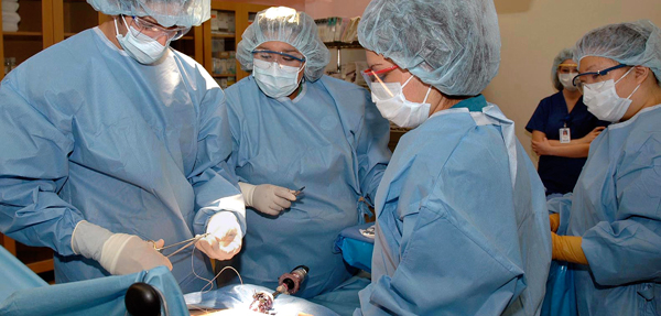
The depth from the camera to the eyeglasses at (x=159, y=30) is 171 centimeters.
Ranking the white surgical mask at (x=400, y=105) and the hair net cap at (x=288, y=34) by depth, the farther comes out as the hair net cap.
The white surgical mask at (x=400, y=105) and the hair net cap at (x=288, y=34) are 75 centimeters apart.
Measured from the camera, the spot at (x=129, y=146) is 164 centimeters away.
